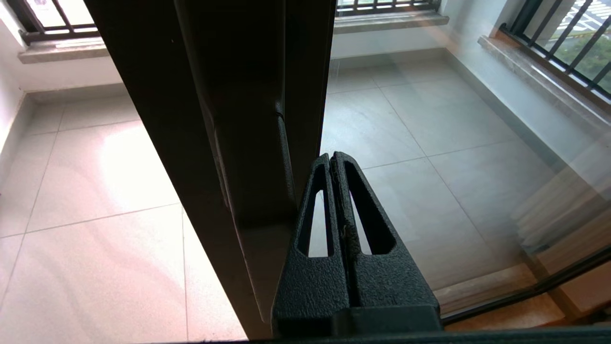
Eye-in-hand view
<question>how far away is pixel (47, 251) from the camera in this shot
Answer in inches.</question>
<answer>45.4 inches</answer>
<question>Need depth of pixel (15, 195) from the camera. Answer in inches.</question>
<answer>50.5 inches</answer>
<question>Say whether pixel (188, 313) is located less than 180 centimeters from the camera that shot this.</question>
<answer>yes</answer>
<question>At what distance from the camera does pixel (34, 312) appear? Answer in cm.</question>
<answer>103.2 centimeters</answer>
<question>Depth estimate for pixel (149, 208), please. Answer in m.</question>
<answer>1.303 meters</answer>
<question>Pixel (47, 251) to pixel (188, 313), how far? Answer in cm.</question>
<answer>61.1 centimeters</answer>
